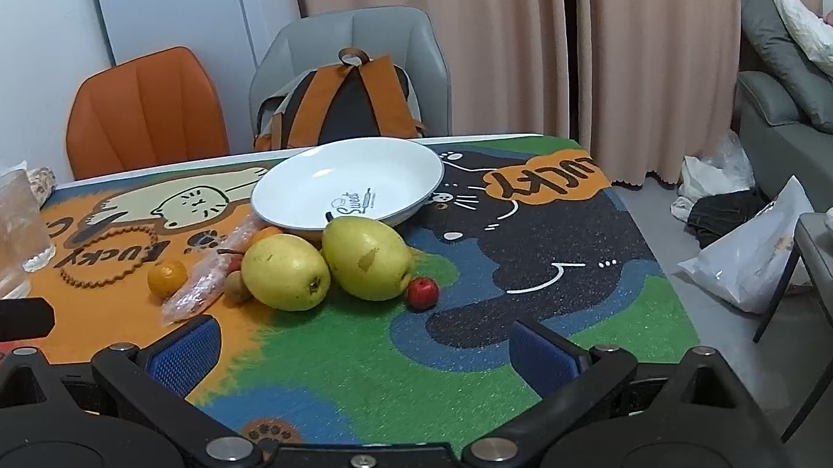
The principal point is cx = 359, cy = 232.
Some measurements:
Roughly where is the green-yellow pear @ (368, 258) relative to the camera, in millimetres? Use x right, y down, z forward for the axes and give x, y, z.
(3, 35, 327)
